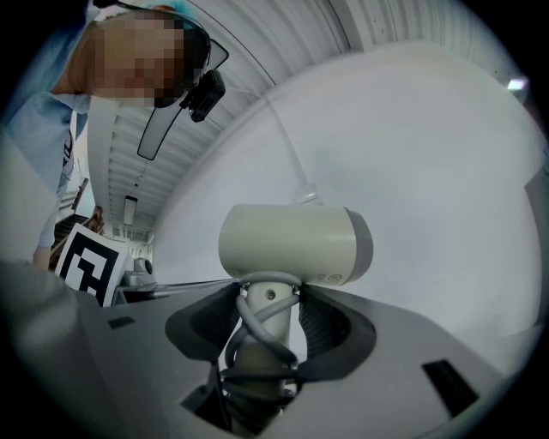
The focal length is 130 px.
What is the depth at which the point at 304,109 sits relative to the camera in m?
0.611

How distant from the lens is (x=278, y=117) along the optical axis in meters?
0.722

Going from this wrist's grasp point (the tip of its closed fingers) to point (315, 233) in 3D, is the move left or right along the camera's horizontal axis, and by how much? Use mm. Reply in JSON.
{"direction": "right", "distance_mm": 34}

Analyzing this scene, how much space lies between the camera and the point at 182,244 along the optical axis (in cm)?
107.6

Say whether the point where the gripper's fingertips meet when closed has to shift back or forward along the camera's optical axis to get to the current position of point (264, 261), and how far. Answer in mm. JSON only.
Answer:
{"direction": "back", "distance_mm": 26}

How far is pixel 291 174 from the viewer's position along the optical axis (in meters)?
0.554

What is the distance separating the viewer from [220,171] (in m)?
0.945

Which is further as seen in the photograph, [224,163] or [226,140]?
[226,140]

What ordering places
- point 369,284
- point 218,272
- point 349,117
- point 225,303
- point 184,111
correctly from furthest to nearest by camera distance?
point 184,111 > point 218,272 > point 349,117 > point 369,284 > point 225,303

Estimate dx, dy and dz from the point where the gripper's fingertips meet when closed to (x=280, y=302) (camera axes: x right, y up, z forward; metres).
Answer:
(0.011, 0.000, -0.032)

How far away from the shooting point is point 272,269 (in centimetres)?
8.1

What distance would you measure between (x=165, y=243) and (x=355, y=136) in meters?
2.182

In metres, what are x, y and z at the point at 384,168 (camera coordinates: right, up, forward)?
(0.378, 0.174, 0.345)

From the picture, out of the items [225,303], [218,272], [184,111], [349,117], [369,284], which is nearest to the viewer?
[225,303]

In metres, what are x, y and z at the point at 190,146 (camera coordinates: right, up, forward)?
(-1.016, 0.893, 1.296)

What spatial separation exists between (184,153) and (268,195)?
5.061ft

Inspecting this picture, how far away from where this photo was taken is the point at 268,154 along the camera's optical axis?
26.56 inches

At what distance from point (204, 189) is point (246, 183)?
54.5 centimetres

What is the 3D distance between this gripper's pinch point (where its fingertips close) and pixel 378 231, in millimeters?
389

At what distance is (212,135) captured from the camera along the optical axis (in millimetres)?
1257

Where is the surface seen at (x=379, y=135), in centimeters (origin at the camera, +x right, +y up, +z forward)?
(41.1, 32.4, 36.7)

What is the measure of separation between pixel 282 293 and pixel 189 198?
1479 millimetres

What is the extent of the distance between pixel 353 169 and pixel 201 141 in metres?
1.623

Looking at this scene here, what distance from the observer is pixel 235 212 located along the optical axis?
9.5cm

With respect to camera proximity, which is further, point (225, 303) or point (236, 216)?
point (236, 216)

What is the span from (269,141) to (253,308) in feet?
2.676

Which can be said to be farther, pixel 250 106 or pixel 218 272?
pixel 250 106
